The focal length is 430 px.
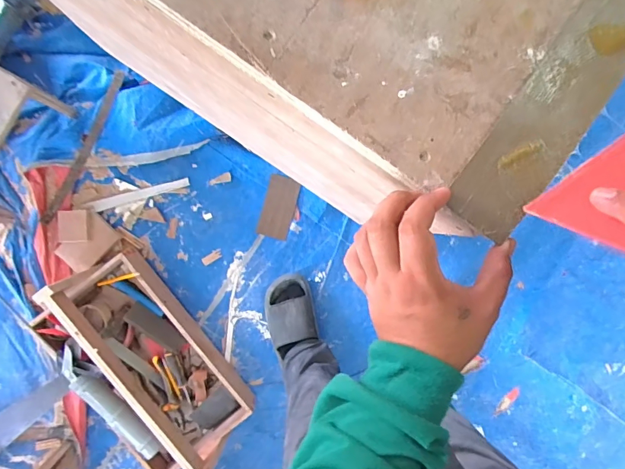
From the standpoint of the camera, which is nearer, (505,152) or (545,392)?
(505,152)

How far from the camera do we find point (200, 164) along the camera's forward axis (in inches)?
41.11

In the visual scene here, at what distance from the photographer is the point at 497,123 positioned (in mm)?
326

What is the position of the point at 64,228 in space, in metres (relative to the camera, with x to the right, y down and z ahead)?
(-0.575, -0.014, 1.005)

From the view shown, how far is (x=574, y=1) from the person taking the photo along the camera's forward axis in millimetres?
325

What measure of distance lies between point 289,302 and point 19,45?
0.873 meters

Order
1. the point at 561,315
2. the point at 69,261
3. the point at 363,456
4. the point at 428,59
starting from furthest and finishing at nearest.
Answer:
the point at 561,315 > the point at 69,261 > the point at 428,59 > the point at 363,456

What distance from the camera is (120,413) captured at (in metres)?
0.942

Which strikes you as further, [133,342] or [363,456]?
[133,342]

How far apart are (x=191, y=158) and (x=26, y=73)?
42.6 cm

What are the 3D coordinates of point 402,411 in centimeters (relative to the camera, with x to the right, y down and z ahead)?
(6.0, 11.8, 28.8)

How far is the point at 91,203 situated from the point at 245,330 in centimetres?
47.4

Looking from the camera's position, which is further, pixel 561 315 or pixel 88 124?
pixel 561 315

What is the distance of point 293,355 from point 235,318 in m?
0.178

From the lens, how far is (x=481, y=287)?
12.46 inches

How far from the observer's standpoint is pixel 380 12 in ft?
1.042

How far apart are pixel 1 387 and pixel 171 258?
501 millimetres

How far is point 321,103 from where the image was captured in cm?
31.7

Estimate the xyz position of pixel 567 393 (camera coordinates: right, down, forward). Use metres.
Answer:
(0.662, 0.412, 1.124)

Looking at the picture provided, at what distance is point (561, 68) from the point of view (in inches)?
12.84

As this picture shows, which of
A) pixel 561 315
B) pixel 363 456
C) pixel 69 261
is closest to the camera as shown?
pixel 363 456

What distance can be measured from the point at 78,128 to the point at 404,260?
38.03 inches

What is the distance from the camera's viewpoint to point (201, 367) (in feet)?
3.365
